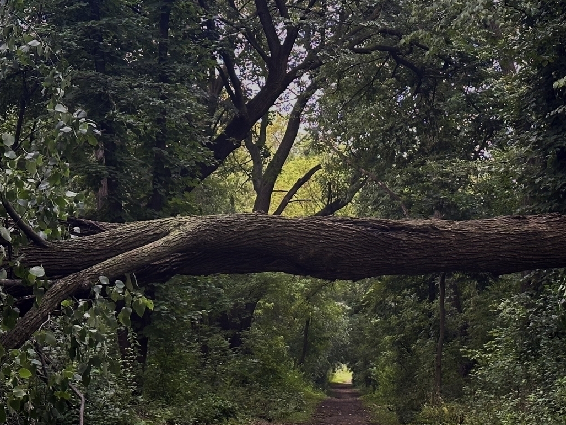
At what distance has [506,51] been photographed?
1383 cm

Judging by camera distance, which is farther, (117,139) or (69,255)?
(117,139)

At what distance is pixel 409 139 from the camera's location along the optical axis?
62.8 ft

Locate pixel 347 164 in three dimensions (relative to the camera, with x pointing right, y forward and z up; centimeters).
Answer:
(194, 2310, 142)

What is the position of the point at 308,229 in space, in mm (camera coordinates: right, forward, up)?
(255, 7483, -171)

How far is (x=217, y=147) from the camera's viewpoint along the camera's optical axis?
1968cm

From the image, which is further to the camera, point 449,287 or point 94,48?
point 449,287

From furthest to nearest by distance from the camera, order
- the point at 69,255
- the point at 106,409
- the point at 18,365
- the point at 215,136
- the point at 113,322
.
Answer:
the point at 215,136
the point at 106,409
the point at 69,255
the point at 113,322
the point at 18,365

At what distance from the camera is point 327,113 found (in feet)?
69.4

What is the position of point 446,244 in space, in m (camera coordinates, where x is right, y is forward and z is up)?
(1.74, 8.05, -0.34)

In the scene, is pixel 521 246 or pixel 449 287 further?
pixel 449 287

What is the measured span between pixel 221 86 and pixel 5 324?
19599 millimetres

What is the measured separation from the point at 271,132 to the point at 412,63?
14.4 metres

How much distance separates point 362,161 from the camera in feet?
69.8

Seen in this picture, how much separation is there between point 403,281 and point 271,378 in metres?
7.06

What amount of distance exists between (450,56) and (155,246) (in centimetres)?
1287

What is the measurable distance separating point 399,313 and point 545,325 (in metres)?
11.4

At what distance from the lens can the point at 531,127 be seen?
45.9ft

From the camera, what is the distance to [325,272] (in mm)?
7646

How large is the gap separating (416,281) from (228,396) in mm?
5910

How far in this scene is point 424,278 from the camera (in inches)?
818

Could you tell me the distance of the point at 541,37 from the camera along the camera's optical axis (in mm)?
12602

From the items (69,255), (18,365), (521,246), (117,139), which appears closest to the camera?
(18,365)
